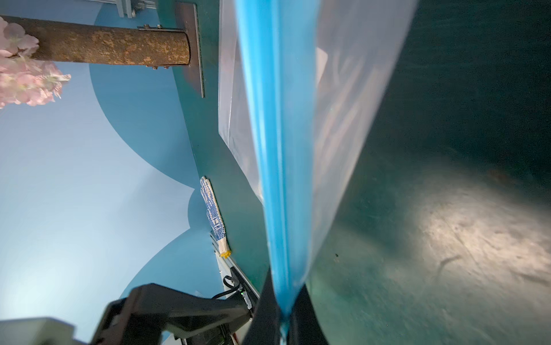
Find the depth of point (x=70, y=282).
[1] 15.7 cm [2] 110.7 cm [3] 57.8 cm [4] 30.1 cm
[3]
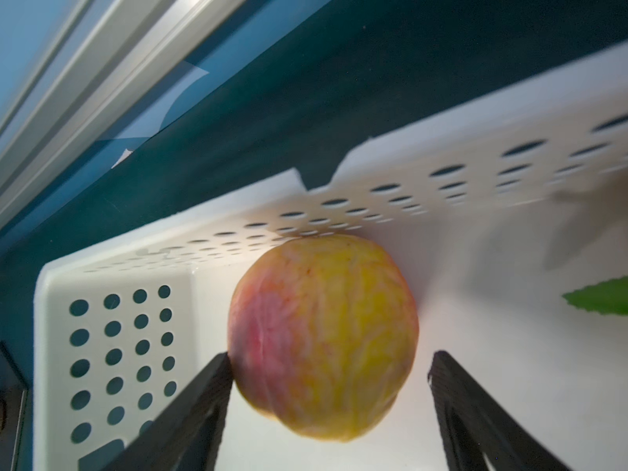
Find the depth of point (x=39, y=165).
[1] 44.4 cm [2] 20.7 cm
[2]
